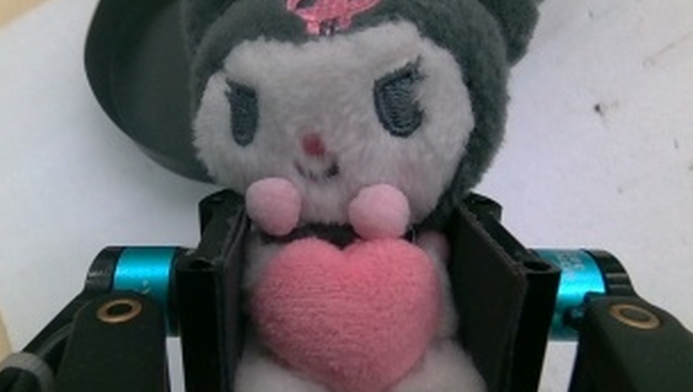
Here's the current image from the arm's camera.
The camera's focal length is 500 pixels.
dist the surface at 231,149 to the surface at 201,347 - 3.4 cm.
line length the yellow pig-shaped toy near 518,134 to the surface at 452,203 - Not visible.
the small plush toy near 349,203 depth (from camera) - 8.5 cm.
